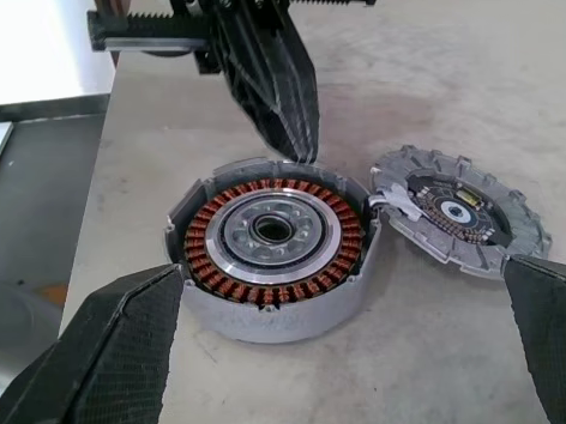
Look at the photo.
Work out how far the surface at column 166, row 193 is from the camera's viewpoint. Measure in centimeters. The camera is 26.2 centimeters from the surface at column 166, row 193.
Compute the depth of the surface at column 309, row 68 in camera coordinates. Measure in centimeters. I'd say 19.5 centimeters.
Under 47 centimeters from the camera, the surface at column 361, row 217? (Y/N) Y
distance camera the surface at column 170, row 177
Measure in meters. Depth: 0.271 meters.
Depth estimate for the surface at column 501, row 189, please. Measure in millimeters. That's 234 millimeters.
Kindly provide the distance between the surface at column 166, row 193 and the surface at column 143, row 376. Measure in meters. 0.192 meters or so.
